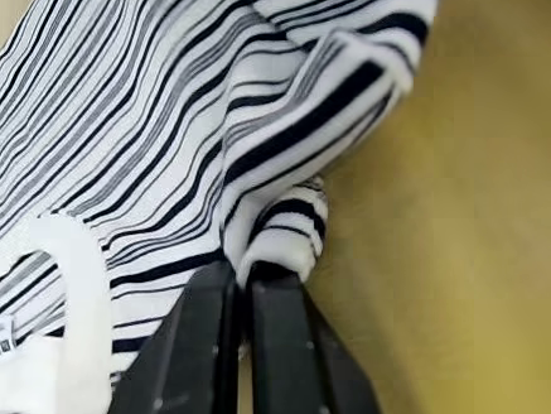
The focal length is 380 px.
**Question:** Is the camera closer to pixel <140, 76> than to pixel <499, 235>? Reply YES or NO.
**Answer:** NO

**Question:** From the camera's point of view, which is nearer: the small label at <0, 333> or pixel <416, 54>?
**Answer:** pixel <416, 54>

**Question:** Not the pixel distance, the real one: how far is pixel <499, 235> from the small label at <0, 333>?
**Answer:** 18.7 centimetres

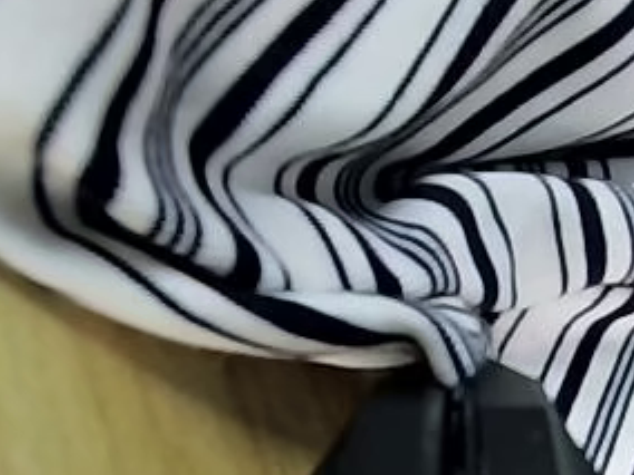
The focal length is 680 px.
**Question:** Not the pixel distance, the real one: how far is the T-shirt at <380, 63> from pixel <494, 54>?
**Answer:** 1.9 centimetres

